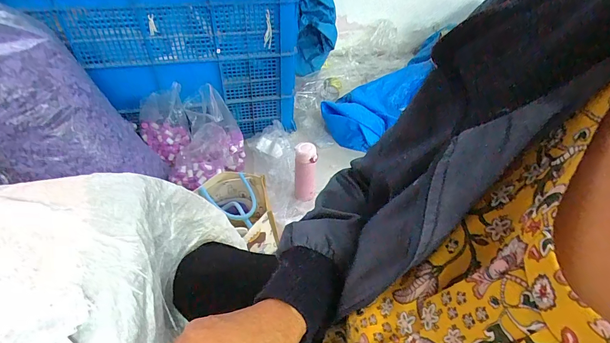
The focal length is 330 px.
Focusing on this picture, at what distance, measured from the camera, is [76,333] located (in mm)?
311

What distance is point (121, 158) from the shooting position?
89.7 centimetres

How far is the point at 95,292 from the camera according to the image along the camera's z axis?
33.9 cm

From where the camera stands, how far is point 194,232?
0.549m

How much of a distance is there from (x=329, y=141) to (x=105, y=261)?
99.6 cm

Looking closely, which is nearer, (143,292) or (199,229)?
(143,292)

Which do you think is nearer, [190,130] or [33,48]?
[33,48]

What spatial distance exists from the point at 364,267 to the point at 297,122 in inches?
45.61

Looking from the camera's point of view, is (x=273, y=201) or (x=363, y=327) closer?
(x=363, y=327)

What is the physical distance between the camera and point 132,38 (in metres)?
0.903

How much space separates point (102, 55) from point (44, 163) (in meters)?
0.324

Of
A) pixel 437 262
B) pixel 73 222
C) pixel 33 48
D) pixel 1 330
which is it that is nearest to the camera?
pixel 437 262

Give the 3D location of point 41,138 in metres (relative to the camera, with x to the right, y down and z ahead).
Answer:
(-0.600, -0.076, 0.756)

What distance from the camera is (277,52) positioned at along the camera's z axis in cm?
109.6

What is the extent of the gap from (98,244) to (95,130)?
0.585 metres

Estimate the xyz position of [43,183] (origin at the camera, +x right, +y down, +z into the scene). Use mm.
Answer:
(-340, 16, 431)

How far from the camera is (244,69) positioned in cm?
109.9

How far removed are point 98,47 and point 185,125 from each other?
1.032ft

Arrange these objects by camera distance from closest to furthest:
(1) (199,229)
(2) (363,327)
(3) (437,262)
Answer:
(3) (437,262) → (2) (363,327) → (1) (199,229)

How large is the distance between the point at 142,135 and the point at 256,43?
47.3 centimetres

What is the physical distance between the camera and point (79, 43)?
86.0 centimetres

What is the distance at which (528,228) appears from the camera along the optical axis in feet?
0.504

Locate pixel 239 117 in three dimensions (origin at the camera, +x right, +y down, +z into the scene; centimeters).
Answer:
(-23.9, -19.6, 120.7)
